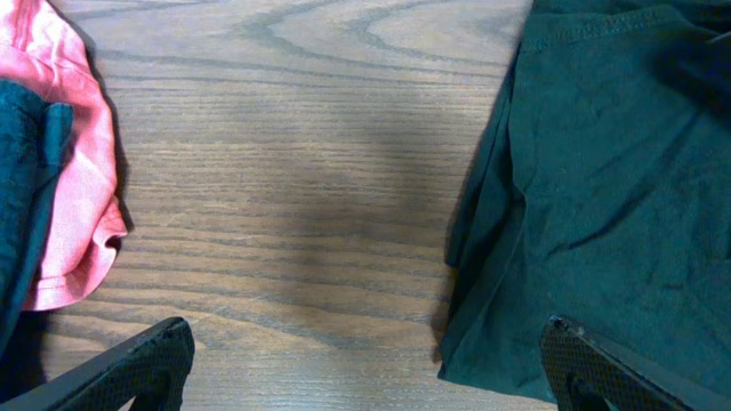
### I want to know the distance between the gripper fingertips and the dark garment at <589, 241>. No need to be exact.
20 cm in a straight line.

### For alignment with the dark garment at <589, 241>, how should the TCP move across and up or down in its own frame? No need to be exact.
It's 14 cm to the right and 5 cm down in the gripper's frame.

